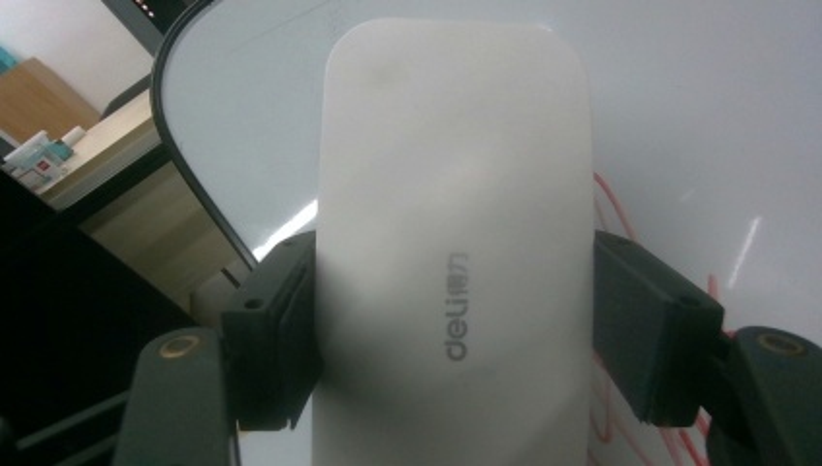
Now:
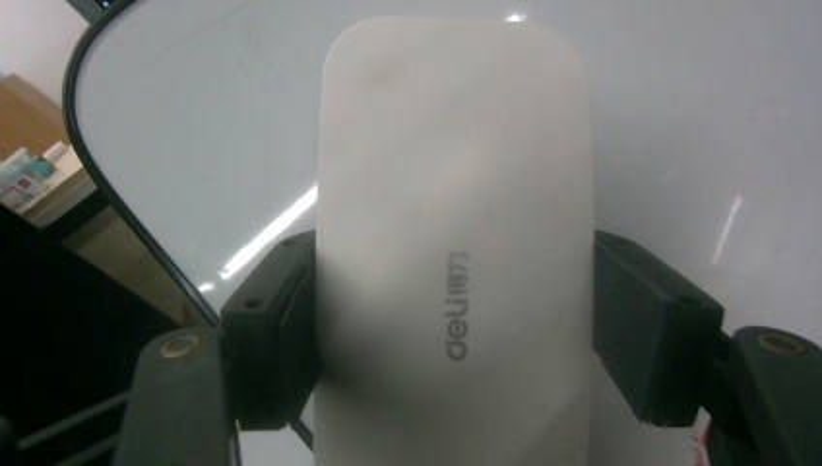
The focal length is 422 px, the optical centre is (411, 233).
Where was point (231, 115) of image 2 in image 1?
[310, 102]
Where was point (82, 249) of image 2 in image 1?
[97, 233]
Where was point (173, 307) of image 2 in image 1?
[181, 296]
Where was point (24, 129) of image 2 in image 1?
[41, 112]
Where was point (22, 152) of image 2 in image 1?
[41, 135]
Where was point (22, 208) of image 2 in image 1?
[40, 190]
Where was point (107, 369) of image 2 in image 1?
[117, 353]
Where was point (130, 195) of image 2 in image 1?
[206, 177]
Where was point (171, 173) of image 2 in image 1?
[247, 158]
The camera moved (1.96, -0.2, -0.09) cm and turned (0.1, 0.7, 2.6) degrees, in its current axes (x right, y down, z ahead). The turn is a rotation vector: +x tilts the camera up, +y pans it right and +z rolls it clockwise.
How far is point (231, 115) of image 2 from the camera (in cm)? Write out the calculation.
Match in image 1: (310, 102)
Lens distortion: small
With the camera's turn undone = (310, 102) rotated by (-0.1, -0.7, -2.6) degrees = (299, 107)
Parallax in x = 299 - 231 = 68 px
Pixels from centre = 299 - 411 = -112 px
Depth = (focal length * move right - pixels from centre * move ahead) / parallax = (422 * 1.96 - (-112) * (-0.09)) / 68 = (827.12 - 10.08) / 68 = 817.04 / 68 = 12.0 cm
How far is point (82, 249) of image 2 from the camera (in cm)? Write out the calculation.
Match in image 1: (97, 233)
Lens distortion: small
With the camera's turn undone = (97, 233) rotated by (-0.1, -0.7, -2.6) degrees = (89, 248)
Parallax in x = 89 - 82 = 7 px, too small to triangulate
Estimated depth ≈ 115.7 cm
